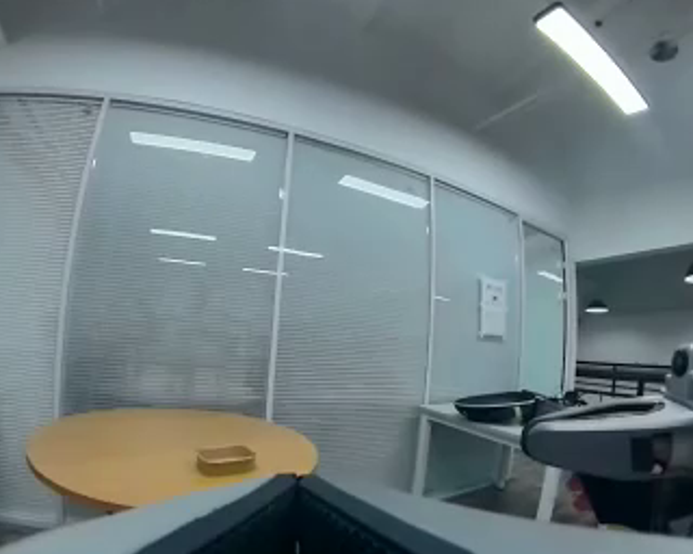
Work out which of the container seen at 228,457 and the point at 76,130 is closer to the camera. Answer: the container seen at 228,457
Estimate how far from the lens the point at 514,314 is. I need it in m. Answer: around 2.79 m
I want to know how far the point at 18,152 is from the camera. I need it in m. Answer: around 1.21 m
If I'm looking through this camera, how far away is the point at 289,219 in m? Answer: around 1.89 m
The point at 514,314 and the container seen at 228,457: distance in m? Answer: around 2.69 m
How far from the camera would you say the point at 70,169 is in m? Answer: around 1.35 m
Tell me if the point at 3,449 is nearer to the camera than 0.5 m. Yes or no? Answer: no
